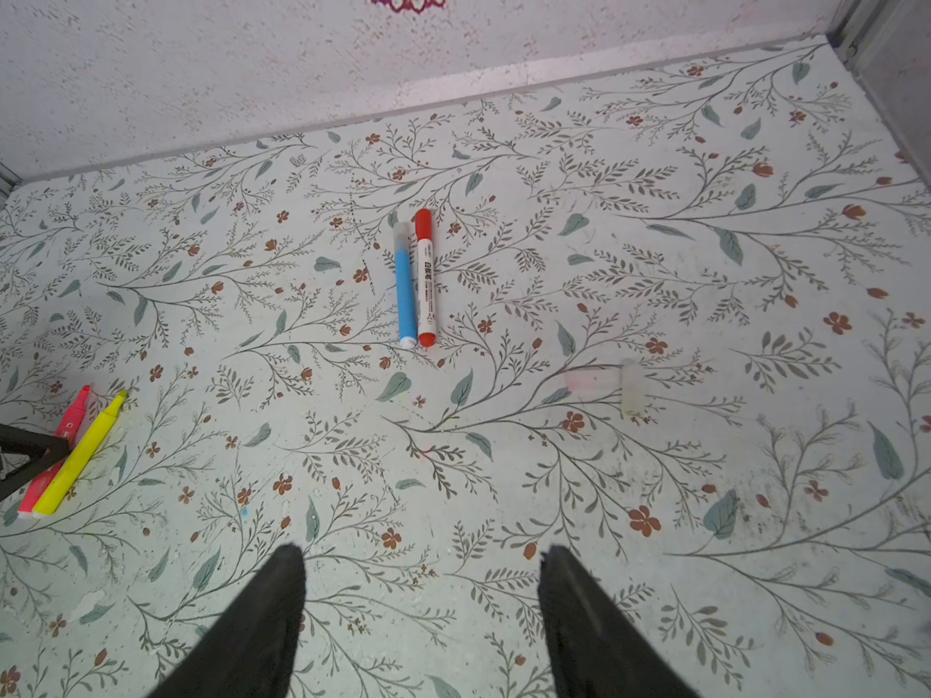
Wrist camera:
### Seen from the wrist camera, if a straight sideways move brings the gripper against the yellow pen at (56, 491), which side of the yellow pen at (56, 491), left or right, stays untouched?
(a) left (b) right
(a)

### Would the centre of the photo get closer to the yellow pen at (56, 491) if the yellow pen at (56, 491) were nudged slightly rightward?
(a) no (b) yes
(b)

### If this photo were flipped upside down, would the yellow pen at (56, 491) appear above the blue pen at (405, 292)?
(a) no (b) yes
(b)

